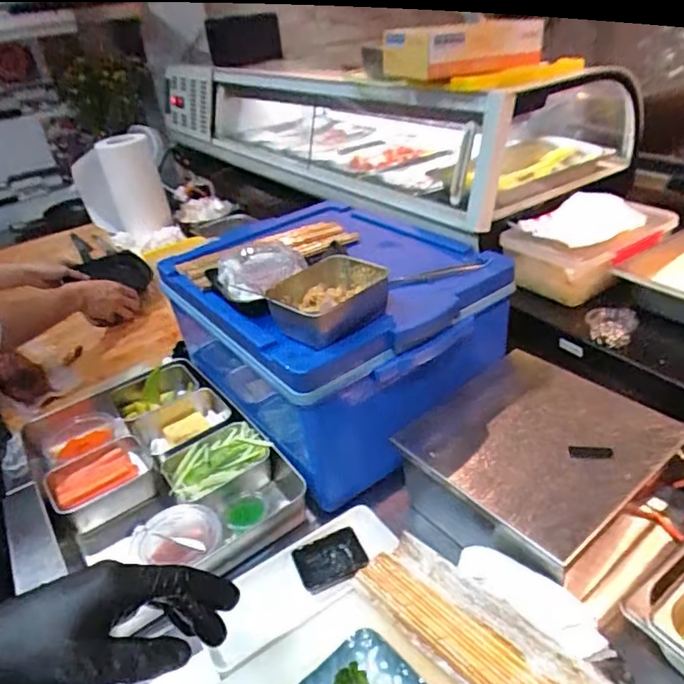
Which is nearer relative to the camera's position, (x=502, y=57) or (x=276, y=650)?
(x=276, y=650)

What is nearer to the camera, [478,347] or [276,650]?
[276,650]

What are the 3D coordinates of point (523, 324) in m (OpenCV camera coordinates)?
(0.272, -0.027, 0.827)

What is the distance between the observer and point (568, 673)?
19.66 inches

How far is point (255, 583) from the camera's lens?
0.657 meters

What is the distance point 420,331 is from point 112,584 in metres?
0.431

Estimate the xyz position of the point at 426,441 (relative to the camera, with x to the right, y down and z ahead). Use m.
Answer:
(0.109, 0.129, 0.713)

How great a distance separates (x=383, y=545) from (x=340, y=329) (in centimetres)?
27.9

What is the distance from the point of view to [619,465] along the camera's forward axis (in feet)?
1.910

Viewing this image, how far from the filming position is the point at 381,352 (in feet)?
2.139

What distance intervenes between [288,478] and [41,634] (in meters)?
0.502

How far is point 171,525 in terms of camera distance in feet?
2.257

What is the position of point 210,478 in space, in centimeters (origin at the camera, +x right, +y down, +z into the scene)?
(-17.6, 18.4, 74.0)

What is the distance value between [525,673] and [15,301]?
3.611 feet

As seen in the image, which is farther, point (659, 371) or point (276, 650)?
point (659, 371)

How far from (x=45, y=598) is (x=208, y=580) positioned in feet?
0.323

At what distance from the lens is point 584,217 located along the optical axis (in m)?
0.901

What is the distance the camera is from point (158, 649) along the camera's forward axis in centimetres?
33.0

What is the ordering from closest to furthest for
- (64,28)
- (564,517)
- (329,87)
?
(564,517) < (329,87) < (64,28)

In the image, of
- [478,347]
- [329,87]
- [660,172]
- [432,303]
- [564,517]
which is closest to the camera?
[564,517]

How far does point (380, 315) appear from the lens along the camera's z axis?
67.1 cm

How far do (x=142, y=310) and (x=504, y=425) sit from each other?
2.639 feet

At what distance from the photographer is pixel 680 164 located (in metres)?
2.391
